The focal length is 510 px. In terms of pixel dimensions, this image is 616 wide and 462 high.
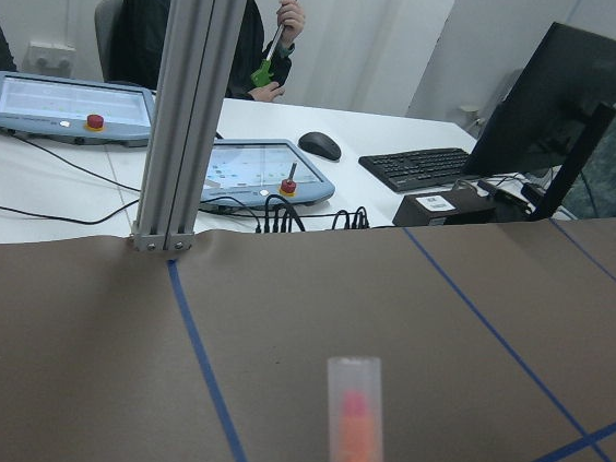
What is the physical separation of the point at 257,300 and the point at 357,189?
0.59 metres

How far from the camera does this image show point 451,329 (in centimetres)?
66.2

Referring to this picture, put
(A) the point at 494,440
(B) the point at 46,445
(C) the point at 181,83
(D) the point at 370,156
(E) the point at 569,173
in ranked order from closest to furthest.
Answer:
(B) the point at 46,445
(C) the point at 181,83
(A) the point at 494,440
(E) the point at 569,173
(D) the point at 370,156

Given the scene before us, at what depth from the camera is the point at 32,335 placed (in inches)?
18.53

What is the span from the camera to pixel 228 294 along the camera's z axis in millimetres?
590

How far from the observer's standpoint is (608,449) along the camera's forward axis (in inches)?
22.48

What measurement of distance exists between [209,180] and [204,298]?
15.45 inches

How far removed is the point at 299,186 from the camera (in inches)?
39.11

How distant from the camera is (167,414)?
0.45 m

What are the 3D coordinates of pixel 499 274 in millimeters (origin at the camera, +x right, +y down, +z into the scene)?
(310, 71, 813)

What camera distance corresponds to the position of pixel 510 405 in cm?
58.1

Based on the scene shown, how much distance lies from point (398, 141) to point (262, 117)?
405mm

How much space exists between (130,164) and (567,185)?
0.93 metres

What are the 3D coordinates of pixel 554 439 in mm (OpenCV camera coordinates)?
(274, 232, 558)

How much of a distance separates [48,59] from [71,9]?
0.782 feet

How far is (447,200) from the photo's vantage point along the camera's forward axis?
1066 millimetres

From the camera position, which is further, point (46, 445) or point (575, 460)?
point (575, 460)

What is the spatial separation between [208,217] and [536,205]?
2.561 ft

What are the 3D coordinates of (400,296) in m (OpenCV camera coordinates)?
(0.125, 0.089, 0.685)

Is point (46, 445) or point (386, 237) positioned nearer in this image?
point (46, 445)

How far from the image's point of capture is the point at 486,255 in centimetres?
85.0

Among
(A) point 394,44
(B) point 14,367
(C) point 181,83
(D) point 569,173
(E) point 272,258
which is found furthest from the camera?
(A) point 394,44

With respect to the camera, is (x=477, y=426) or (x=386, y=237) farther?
(x=386, y=237)
